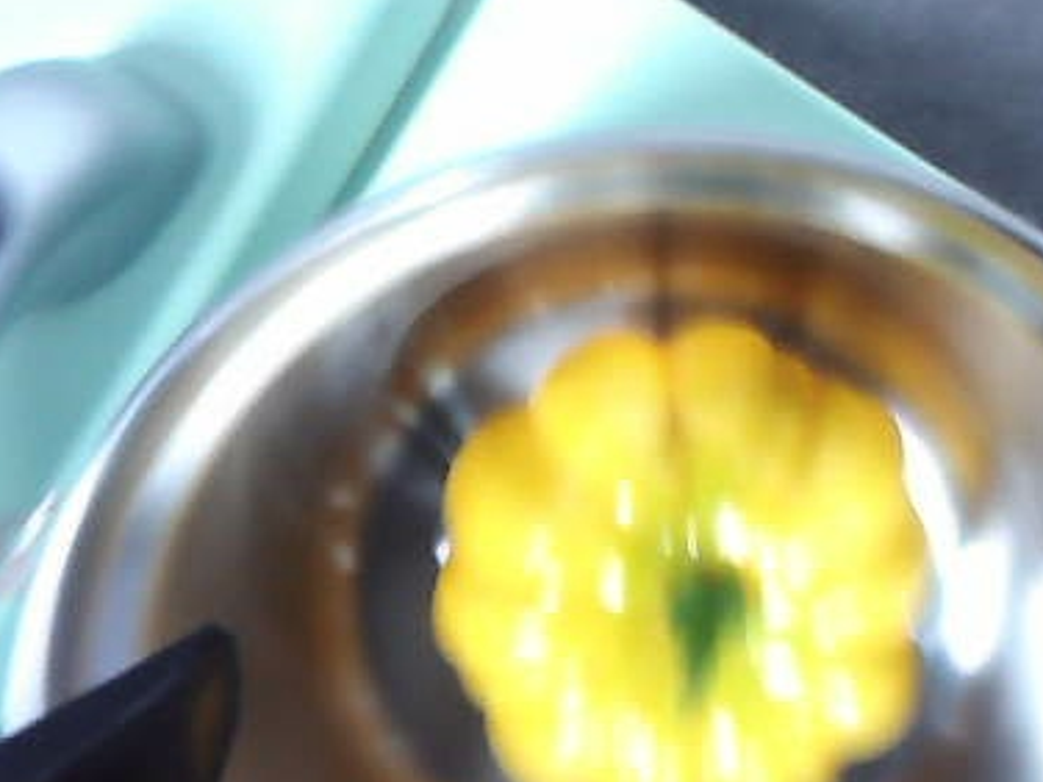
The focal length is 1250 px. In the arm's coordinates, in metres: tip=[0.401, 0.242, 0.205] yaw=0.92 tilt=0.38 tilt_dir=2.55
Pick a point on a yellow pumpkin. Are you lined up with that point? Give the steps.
Yellow pumpkin: at (681, 583)
Where the gripper would land: (692, 571)
Error right in the image ≈ -0.002 m
Error up in the image ≈ -0.002 m
Image right, in the arm's axes = (cos(yaw), sin(yaw)) = (cos(0.92), sin(0.92)) = (0.606, 0.796)
Image up, in the arm's axes = (-sin(yaw), cos(yaw)) = (-0.796, 0.606)
Move = error right × image right + error up × image up = -0.002 × (0.606, 0.796) + (-0.002) × (-0.796, 0.606) = (0.000, -0.003) m
Goal = tip + move = (0.401, 0.242) + (0.000, -0.003) = (0.401, 0.239) m
Length of the move = √(0.000² + (-0.003)²) = 0.003 m
Lined up (within 0.02 m)? 0.003 < 0.02, so yes
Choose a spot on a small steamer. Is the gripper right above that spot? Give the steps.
Small steamer: at (184, 506)
Where the gripper would land: (692, 571)
Error right in the image ≈ -0.064 m
Error up in the image ≈ 0.012 m
Image right, in the arm's axes = (cos(yaw), sin(yaw)) = (cos(0.92), sin(0.92)) = (0.606, 0.796)
Image up, in the arm's axes = (-sin(yaw), cos(yaw)) = (-0.796, 0.606)
Move = error right × image right + error up × image up = -0.064 × (0.606, 0.796) + 0.012 × (-0.796, 0.606) = (-0.048, -0.044) m
Goal = tip + move = (0.401, 0.242) + (-0.048, -0.044) = (0.353, 0.198) m
Length of the move = √((-0.048)² + (-0.044)²) = 0.065 m
Lined up (within 0.02 m)? 0.065 ≥ 0.02, so no
